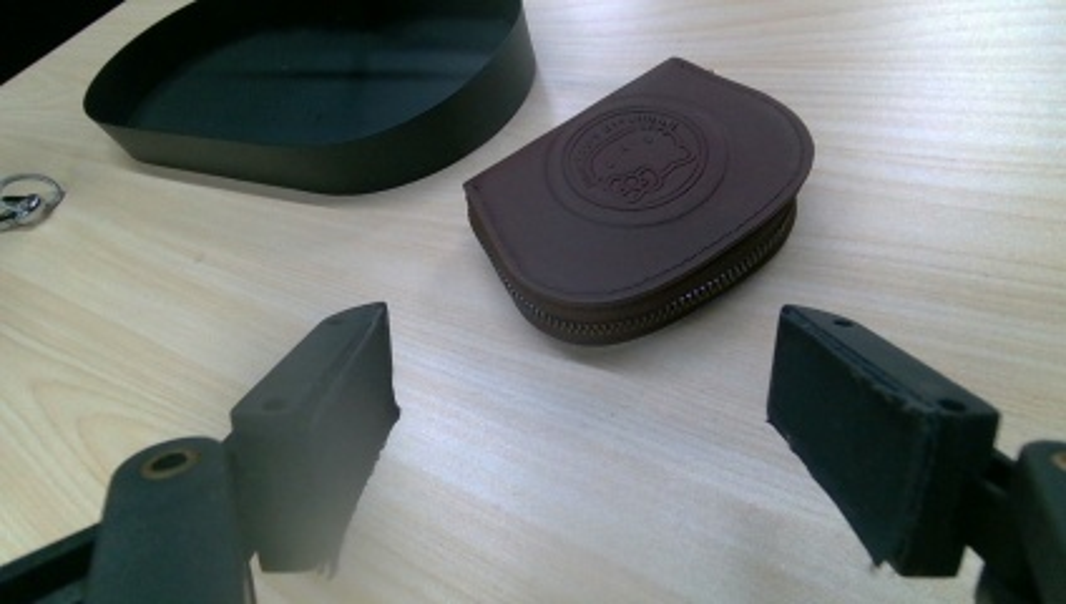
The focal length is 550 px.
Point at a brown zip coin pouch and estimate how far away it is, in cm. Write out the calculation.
Location: (634, 210)
Edges: (509, 288), (793, 116)
Apparent size = √((793 - 509)² + (288 - 116)²) = 332 px
Actual size ≈ 10.8 cm
Depth = focal length × actual size / apparent size = 550 × 10.8 / 332 = 17.9 cm
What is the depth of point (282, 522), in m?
0.068
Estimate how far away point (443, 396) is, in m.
0.180
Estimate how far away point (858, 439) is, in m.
0.075
